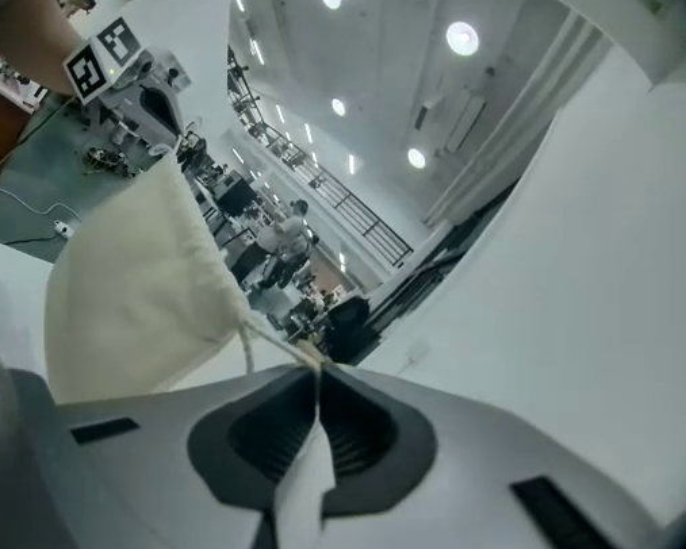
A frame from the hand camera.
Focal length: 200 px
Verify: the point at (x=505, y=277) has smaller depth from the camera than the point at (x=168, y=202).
No.

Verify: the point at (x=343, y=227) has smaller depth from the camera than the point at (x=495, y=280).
No.

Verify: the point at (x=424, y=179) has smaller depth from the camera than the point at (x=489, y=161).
No.

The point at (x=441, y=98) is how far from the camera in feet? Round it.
11 ft.

